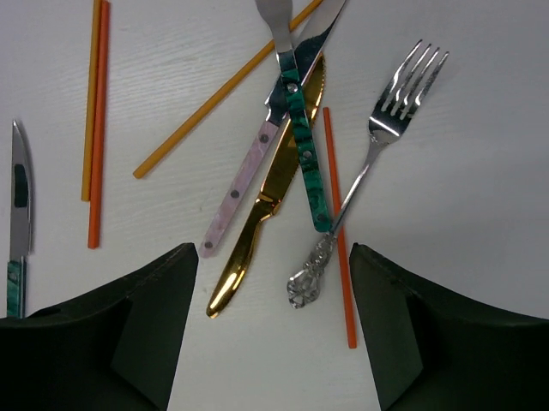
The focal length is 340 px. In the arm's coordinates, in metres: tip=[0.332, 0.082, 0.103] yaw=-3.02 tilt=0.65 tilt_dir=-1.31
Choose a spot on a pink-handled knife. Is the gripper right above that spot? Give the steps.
Pink-handled knife: pixel (244, 185)
Going straight down, the gripper lands at: (288, 202)
Error right in the image ≈ -0.032 m
Error up in the image ≈ 0.013 m
Image right, in the arm's axes = (cos(yaw), sin(yaw)) = (cos(-3.02), sin(-3.02)) = (-0.993, -0.121)
Image up, in the arm's axes = (-sin(yaw), cos(yaw)) = (0.121, -0.993)
Move = error right × image right + error up × image up = -0.032 × (-0.993, -0.121) + 0.013 × (0.121, -0.993) = (0.033, -0.009) m
Target = tip + move = (0.332, 0.082) + (0.033, -0.009) = (0.365, 0.073) m
Length of the move = √(0.033² + (-0.009)²) = 0.034 m
Lined up (within 0.02 m)? 0.034 ≥ 0.02, so no
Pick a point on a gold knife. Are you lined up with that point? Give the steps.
Gold knife: pixel (248, 237)
Going straight down, the gripper lands at: (288, 202)
Error right in the image ≈ -0.030 m
Error up in the image ≈ -0.027 m
Image right, in the arm's axes = (cos(yaw), sin(yaw)) = (cos(-3.02), sin(-3.02)) = (-0.993, -0.121)
Image up, in the arm's axes = (-sin(yaw), cos(yaw)) = (0.121, -0.993)
Move = error right × image right + error up × image up = -0.030 × (-0.993, -0.121) + (-0.027) × (0.121, -0.993) = (0.027, 0.030) m
Target = tip + move = (0.332, 0.082) + (0.027, 0.030) = (0.359, 0.112) m
Length of the move = √(0.027² + 0.030²) = 0.040 m
Lined up (within 0.02 m)? 0.040 ≥ 0.02, so no
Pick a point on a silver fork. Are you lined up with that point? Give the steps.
Silver fork: pixel (377, 145)
Going straight down, the gripper lands at: (288, 202)
Error right in the image ≈ 0.062 m
Error up in the image ≈ 0.042 m
Image right, in the arm's axes = (cos(yaw), sin(yaw)) = (cos(-3.02), sin(-3.02)) = (-0.993, -0.121)
Image up, in the arm's axes = (-sin(yaw), cos(yaw)) = (0.121, -0.993)
Move = error right × image right + error up × image up = 0.062 × (-0.993, -0.121) + 0.042 × (0.121, -0.993) = (-0.056, -0.049) m
Target = tip + move = (0.332, 0.082) + (-0.056, -0.049) = (0.276, 0.033) m
Length of the move = √((-0.056)² + (-0.049)²) = 0.074 m
Lined up (within 0.02 m)? 0.074 ≥ 0.02, so no
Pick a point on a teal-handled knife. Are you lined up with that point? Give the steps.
Teal-handled knife: pixel (16, 215)
Going straight down, the gripper lands at: (288, 202)
Error right in the image ≈ -0.226 m
Error up in the image ≈ -0.014 m
Image right, in the arm's axes = (cos(yaw), sin(yaw)) = (cos(-3.02), sin(-3.02)) = (-0.993, -0.121)
Image up, in the arm's axes = (-sin(yaw), cos(yaw)) = (0.121, -0.993)
Move = error right × image right + error up × image up = -0.226 × (-0.993, -0.121) + (-0.014) × (0.121, -0.993) = (0.223, 0.041) m
Target = tip + move = (0.332, 0.082) + (0.223, 0.041) = (0.555, 0.123) m
Length of the move = √(0.223² + 0.041²) = 0.227 m
Lined up (within 0.02 m)? 0.227 ≥ 0.02, so no
